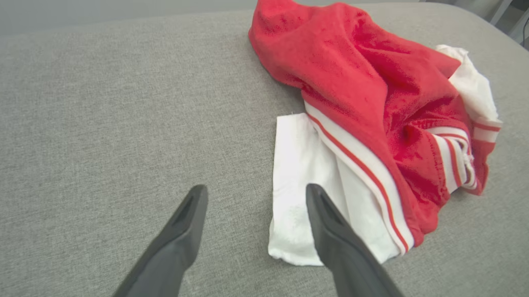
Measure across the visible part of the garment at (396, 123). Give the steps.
Actual span ≈ 18.1 cm
Edge pixels: (276, 135), (496, 114)
Apparent span = sqrt((496 - 276)^2 + (135 - 114)^2) = 221 px
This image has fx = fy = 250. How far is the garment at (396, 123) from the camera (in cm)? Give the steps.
Distance from the camera = focal length * actual span / apparent span = 250 * 18.1 / 221 = 20.5 cm
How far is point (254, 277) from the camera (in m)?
0.15
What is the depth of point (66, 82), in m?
0.22
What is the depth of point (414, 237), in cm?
17.2
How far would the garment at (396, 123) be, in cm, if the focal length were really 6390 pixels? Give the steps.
Distance from the camera = focal length * actual span / apparent span = 6390 * 18.1 / 221 = 523.3 cm
